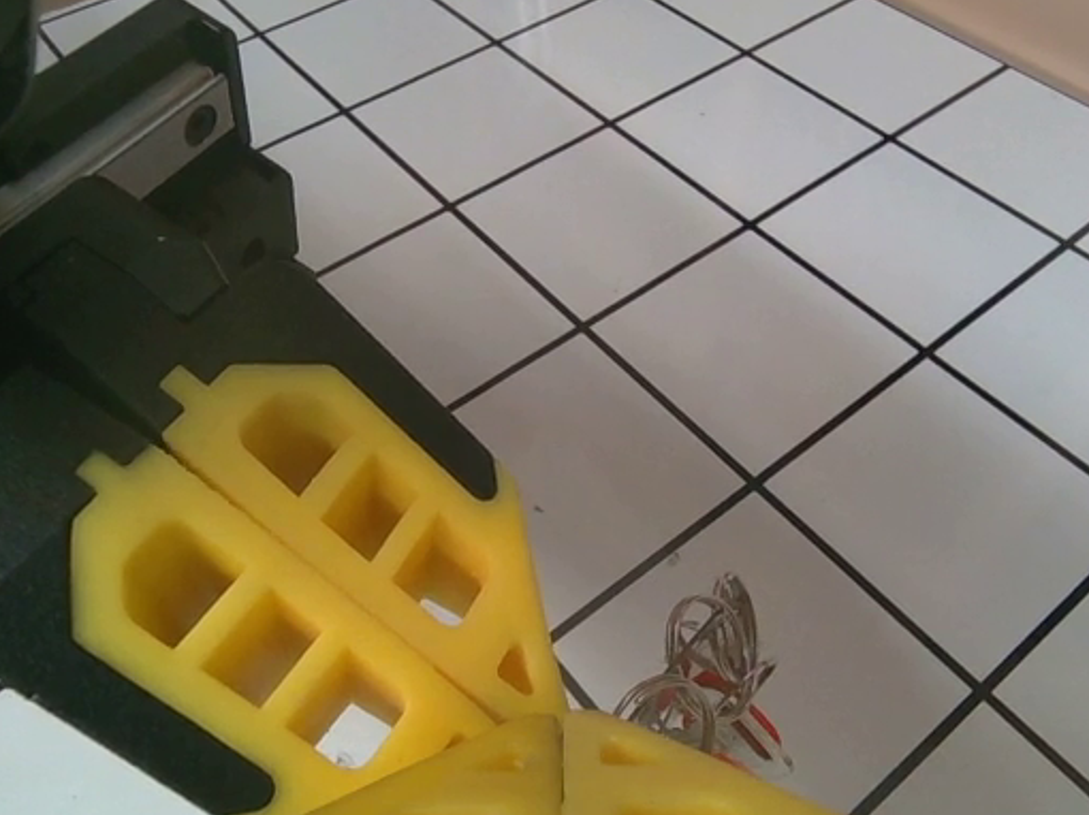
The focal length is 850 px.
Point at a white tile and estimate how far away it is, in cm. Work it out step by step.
Position in the image: (959, 515)
Edges: (858, 415), (1060, 599)
Size in the image = √((1060 − 858)² + (599 − 415)²) = 273 px
Actual size ≈ 9.3 cm
Distance from the camera = focal length × actual size ÷ size in the image = 850 × 9.3 ÷ 273 = 29.0 cm
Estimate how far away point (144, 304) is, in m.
0.095
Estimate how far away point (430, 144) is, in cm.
42.8
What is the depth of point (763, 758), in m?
0.256
